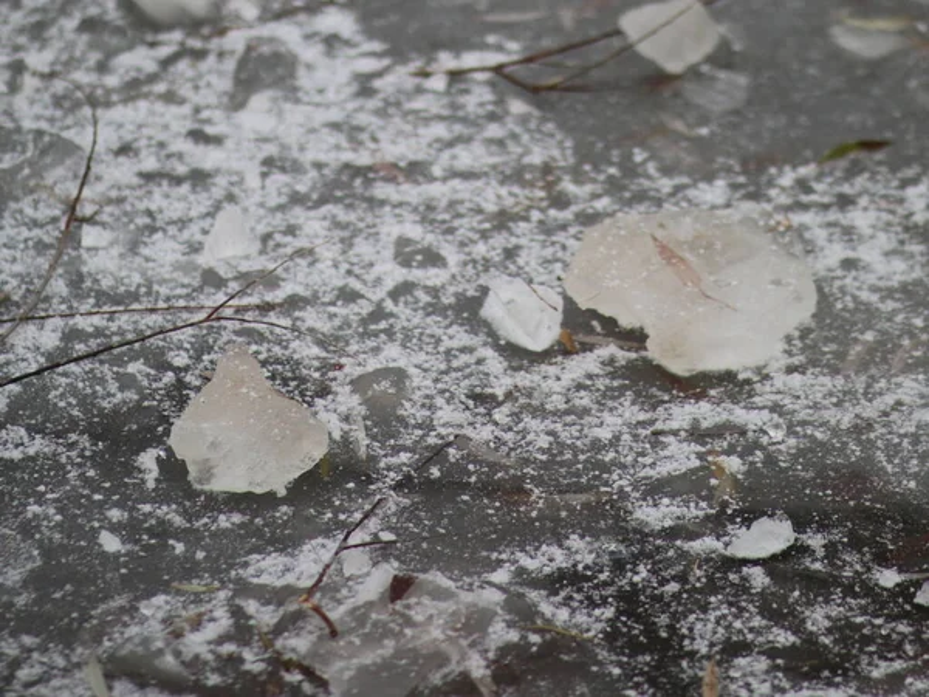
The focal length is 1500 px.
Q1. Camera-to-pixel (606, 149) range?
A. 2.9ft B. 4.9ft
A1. B

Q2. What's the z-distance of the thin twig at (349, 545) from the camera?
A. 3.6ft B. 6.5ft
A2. A

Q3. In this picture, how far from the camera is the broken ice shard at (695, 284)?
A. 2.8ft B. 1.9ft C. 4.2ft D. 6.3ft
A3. C

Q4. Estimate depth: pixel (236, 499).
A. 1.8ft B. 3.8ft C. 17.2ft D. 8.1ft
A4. B

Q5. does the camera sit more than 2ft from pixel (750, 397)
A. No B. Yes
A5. B

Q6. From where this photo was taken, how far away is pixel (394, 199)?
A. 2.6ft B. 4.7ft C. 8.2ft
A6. B

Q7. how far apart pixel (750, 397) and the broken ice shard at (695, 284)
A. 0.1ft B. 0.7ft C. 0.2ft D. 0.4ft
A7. D

